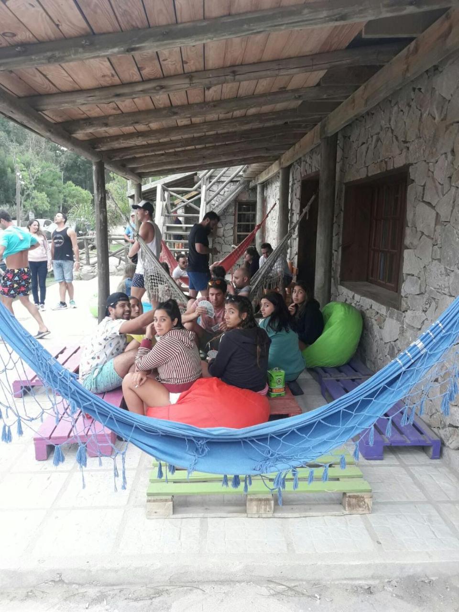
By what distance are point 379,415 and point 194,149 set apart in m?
4.04

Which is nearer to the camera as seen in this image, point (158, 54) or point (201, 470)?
point (201, 470)

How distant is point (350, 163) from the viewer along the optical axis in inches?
150

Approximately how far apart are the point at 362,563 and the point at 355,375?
62.7 inches

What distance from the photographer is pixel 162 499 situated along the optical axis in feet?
5.85

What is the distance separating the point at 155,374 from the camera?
93.9 inches

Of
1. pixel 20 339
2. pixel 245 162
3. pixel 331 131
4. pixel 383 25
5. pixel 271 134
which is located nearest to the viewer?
pixel 20 339

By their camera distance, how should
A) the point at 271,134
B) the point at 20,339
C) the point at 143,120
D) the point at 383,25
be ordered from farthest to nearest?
the point at 271,134 > the point at 143,120 > the point at 383,25 > the point at 20,339

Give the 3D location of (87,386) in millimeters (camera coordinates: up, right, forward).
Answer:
(-441, -778, 2500)

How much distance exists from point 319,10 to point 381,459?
1.97 meters

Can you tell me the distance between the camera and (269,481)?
1.87 metres

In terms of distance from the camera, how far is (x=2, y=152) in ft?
68.8

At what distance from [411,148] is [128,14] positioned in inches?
68.0

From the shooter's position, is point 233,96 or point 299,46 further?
point 233,96

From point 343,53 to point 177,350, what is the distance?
72.0 inches

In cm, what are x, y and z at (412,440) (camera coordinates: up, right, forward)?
(-65, 88, 220)

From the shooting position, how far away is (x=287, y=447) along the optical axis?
1.59 meters

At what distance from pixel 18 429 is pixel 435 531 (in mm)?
1563

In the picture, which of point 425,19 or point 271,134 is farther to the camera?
point 271,134

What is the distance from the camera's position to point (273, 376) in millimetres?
2533

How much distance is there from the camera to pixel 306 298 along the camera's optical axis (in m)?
3.40

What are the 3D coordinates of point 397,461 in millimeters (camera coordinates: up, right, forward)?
(-743, 801, 2184)

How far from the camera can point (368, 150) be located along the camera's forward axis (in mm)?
3379
